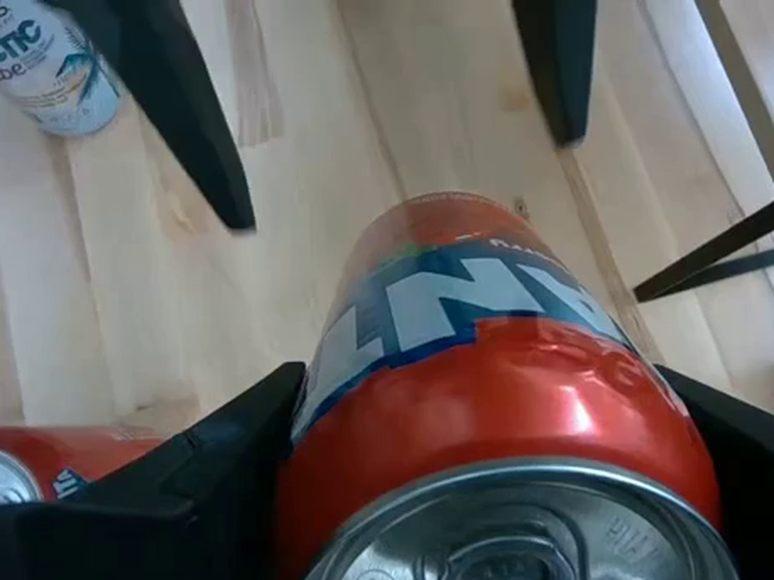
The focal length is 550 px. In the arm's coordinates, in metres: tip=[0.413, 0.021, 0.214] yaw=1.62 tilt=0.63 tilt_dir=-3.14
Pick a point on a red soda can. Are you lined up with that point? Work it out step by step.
Red soda can: at (0, 464)
Spot straight below the gripper: (492, 392)
Error right in the image ≈ -0.154 m
Error up in the image ≈ -0.016 m
Image right, in the arm's axes = (cos(yaw), sin(yaw)) = (cos(1.62), sin(1.62)) = (-0.049, 0.999)
Image up, in the arm's axes = (-sin(yaw), cos(yaw)) = (-0.999, -0.049)
Move = error right × image right + error up × image up = -0.154 × (-0.049, 0.999) + (-0.016) × (-0.999, -0.049) = (0.024, -0.153) m
Goal = tip + move = (0.413, 0.021) + (0.024, -0.153) = (0.437, -0.132) m
Distance to move = √(0.024² + (-0.153)²) = 0.155 m
Lined up (within 0.02 m)? 0.155 ≥ 0.02, so no
